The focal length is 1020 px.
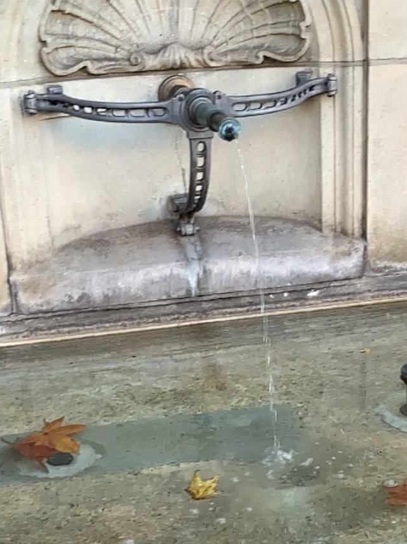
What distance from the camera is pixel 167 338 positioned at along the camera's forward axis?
264 centimetres

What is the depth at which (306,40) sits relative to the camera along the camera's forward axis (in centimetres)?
252

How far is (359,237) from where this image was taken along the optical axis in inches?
105

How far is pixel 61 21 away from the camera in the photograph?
245 cm

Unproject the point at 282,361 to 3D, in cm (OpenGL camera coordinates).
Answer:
(21, -24, -270)

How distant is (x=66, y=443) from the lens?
2.61 metres

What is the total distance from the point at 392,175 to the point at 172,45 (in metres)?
0.65

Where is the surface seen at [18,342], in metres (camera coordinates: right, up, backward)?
(-0.46, -0.18, -2.55)

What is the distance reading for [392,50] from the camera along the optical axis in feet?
8.23

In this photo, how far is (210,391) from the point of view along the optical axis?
2652 mm

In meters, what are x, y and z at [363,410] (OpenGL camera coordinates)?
(0.44, -0.38, -2.74)

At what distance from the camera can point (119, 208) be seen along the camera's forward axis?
8.57 feet

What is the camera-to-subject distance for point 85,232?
259 centimetres
